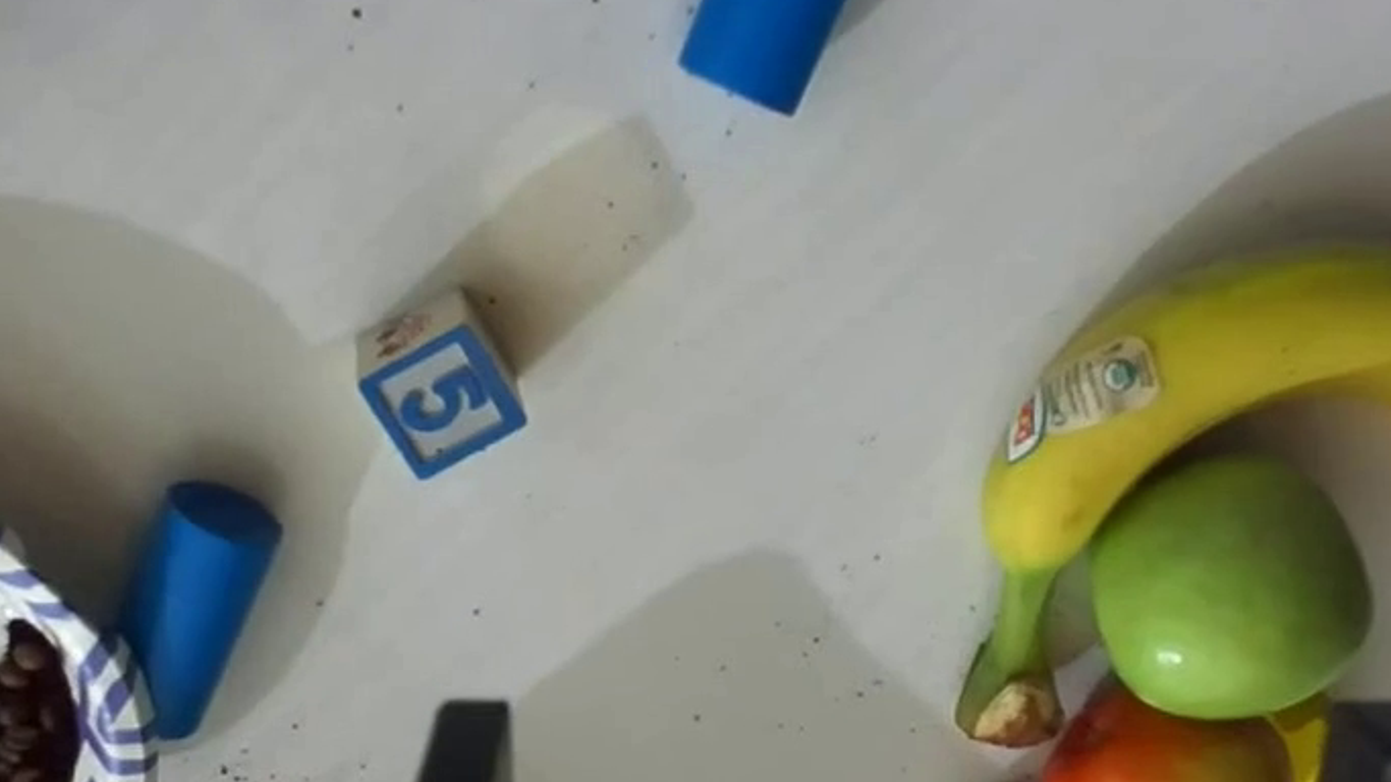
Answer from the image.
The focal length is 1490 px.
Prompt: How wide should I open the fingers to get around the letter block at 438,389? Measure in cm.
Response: Approximately 3 cm

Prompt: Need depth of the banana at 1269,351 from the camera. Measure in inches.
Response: Approximately 15 in

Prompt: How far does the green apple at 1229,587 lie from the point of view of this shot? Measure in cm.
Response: Approximately 38 cm

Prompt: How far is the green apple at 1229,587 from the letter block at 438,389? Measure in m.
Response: Approximately 0.20 m

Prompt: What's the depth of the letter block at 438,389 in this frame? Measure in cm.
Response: Approximately 35 cm

